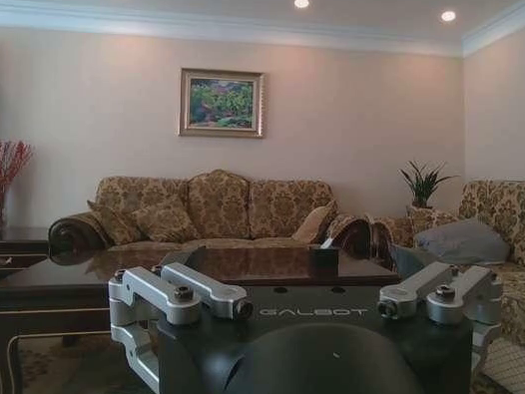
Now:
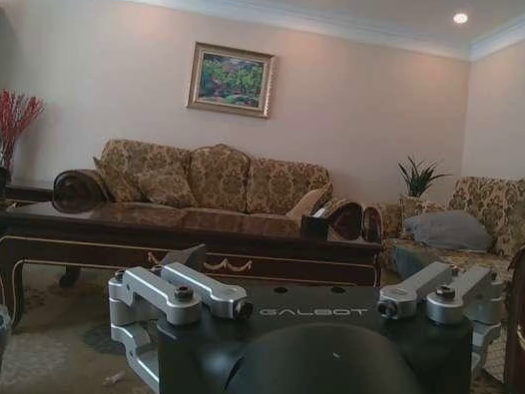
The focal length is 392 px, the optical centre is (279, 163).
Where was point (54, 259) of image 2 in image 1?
[51, 331]
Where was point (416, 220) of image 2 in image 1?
[428, 235]
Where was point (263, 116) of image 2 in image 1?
[258, 136]
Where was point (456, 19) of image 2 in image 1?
[444, 17]
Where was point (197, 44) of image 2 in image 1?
[183, 70]
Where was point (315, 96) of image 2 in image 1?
[309, 110]
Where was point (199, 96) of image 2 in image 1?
[190, 122]
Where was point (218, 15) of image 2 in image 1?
[201, 38]
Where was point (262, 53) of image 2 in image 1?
[251, 72]
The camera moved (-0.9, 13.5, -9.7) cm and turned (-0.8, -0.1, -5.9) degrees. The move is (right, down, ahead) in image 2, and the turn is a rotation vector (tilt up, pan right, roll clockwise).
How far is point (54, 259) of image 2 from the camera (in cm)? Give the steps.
Same point in image 1: (51, 331)
Lens distortion: small
With the camera's turn undone = (51, 331) rotated by (0.8, 0.1, 5.9) degrees = (37, 300)
Parallax in y = 300 - 259 = 41 px
Pixels from centre = 300 - 163 = 137 px
Depth = (focal length * move down - pixels from centre * move ahead) / parallax = (392 * 13.5 - 137 * (-9.7)) / 41 = (5292 - (-1328.9)) / 41 = 6620.9 / 41 = 161.5 cm
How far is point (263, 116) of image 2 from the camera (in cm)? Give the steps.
Same point in image 1: (258, 136)
Lens distortion: small
With the camera's turn undone = (258, 136) rotated by (0.8, 0.1, 5.9) degrees = (262, 129)
Parallax in y = 129 - 116 = 13 px
Pixels from centre = 129 - 163 = -34 px
Depth = (focal length * move down - pixels from centre * move ahead) / parallax = (392 * 13.5 - (-34) * (-9.7)) / 13 = (5292 - 329.8) / 13 = 4962.2 / 13 = 381.7 cm
